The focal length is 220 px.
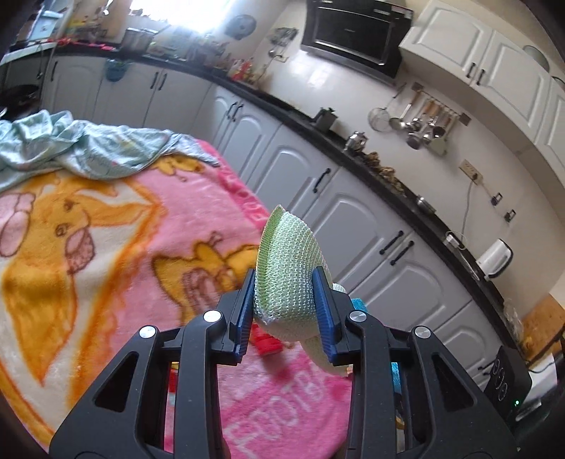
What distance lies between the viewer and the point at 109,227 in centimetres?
24.1

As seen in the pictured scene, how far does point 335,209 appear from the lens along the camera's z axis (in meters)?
0.904

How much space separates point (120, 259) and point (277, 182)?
36.02 inches

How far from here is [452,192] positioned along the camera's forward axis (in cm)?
99.0

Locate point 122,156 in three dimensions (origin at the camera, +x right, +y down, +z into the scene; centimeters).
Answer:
(-33.6, -14.3, 34.8)

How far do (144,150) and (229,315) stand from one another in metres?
0.467

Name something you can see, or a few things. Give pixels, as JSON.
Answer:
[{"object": "pale green knitted mesh scrubber", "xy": [287, 261]}]

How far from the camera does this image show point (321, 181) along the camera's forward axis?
927mm

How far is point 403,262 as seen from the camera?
0.744 m

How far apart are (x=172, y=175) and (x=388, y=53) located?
142.1 cm

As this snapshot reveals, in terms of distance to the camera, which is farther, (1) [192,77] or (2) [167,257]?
(1) [192,77]

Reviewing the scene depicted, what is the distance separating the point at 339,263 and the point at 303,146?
0.553 meters

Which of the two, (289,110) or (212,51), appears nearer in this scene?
(289,110)

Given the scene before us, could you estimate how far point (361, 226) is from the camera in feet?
2.756

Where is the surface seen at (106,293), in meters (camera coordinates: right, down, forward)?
(-0.200, 0.078, 0.177)

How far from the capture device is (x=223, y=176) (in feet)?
1.698

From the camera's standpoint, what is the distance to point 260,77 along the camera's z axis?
5.502 feet

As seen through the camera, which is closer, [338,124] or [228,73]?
[338,124]
